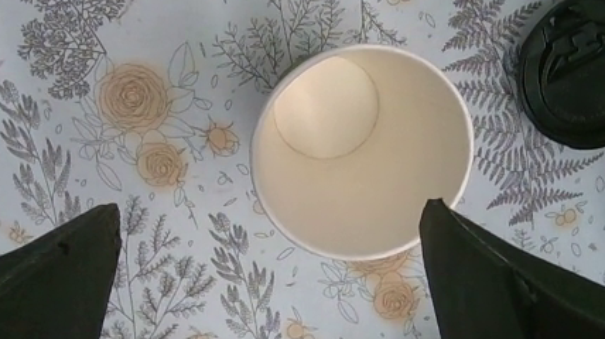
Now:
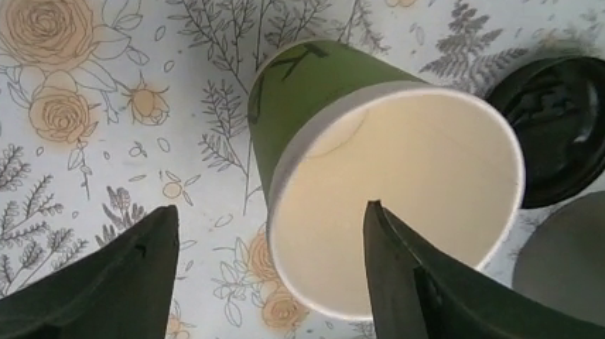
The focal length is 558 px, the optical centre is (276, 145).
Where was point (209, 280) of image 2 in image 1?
[316, 282]
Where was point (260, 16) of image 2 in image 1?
[287, 45]
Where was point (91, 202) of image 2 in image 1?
[199, 230]
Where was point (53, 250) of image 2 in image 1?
[181, 277]
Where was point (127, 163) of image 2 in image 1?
[219, 191]
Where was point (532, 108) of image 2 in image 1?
[566, 51]
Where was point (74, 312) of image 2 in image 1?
on the gripper
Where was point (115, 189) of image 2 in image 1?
[215, 215]
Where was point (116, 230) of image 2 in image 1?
[226, 251]
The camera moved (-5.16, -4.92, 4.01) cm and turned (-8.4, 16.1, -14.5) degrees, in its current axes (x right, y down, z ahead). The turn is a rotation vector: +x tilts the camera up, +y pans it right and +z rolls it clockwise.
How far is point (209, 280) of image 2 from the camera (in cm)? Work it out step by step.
Match in image 1: (316, 282)
Lens distortion: small
Without the rotation = (316, 282) rotated by (8.4, -16.1, 14.5) degrees = (134, 186)
Shift in y = 186 - 280 = -94 px
Pixels from centre = 186 - 145 = 41 px
Depth = (focal length × move down - pixels from centre × move ahead) / shift = (558 × (-4.92) - 41 × 4.01) / (-94) = (-2745.36 - 164.41) / (-94) = -2909.77 / (-94) = 31.0 cm
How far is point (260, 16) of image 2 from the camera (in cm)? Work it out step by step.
Match in image 1: (287, 45)
Lens distortion: small
Without the rotation = (287, 45) rotated by (8.4, -16.1, 14.5) degrees = (163, -60)
Shift in x = 163 - 260 = -97 px
Pixels from centre = 163 - 276 = -113 px
Depth = (focal length × move right - pixels from centre × move ahead) / shift = (558 × (-5.16) - (-113) × 4.01) / (-97) = (-2879.28 - (-453.13)) / (-97) = -2426.15 / (-97) = 25.0 cm
